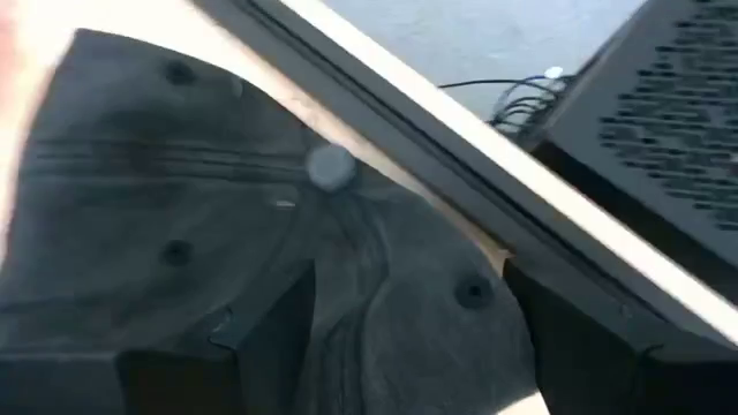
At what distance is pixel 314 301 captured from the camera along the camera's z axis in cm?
10.1

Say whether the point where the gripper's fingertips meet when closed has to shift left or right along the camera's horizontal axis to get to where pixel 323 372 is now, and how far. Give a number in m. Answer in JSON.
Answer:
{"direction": "left", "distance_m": 0.023}

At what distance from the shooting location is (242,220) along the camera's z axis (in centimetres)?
11.8

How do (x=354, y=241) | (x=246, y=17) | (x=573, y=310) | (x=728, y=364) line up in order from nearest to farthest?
(x=728, y=364)
(x=573, y=310)
(x=354, y=241)
(x=246, y=17)

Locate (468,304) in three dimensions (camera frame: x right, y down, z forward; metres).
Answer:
(0.027, 0.026, 0.100)

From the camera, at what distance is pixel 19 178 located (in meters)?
0.117

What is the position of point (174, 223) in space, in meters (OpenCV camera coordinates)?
(-0.062, 0.004, 0.117)

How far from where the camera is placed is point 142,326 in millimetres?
106

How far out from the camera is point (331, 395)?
9.5 cm

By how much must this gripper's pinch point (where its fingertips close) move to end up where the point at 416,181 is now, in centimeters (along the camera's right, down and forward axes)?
(0.6, -2.9, 2.2)

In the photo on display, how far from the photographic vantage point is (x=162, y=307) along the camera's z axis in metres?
0.108

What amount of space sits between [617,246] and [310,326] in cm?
9.8

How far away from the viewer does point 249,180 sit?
0.123 meters

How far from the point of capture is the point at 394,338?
0.099 m

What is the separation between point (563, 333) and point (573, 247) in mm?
51

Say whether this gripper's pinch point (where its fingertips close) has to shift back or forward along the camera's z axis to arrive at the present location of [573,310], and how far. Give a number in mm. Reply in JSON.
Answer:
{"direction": "back", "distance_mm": 37}

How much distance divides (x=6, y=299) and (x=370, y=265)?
10.5 cm

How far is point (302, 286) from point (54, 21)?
18.3cm

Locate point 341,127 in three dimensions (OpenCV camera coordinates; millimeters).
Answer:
(-11, -31, 138)

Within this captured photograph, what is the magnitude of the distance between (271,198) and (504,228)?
0.077 metres

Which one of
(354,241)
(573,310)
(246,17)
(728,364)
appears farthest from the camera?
(246,17)

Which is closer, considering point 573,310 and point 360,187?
point 573,310

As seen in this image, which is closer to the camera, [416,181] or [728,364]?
[728,364]

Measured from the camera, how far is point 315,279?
0.104 m

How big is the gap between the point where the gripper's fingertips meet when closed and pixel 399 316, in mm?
14

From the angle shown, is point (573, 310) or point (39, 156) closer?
point (573, 310)

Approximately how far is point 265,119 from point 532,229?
98mm
